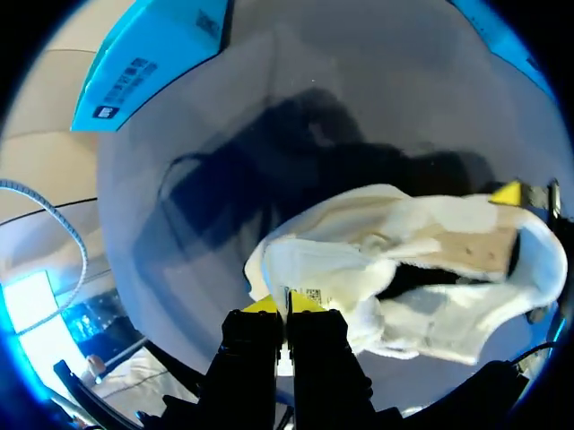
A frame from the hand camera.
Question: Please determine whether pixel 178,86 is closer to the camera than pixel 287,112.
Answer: No

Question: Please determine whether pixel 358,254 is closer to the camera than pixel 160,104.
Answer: Yes

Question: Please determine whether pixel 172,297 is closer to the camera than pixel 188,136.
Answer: No

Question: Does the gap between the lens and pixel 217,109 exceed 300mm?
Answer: No

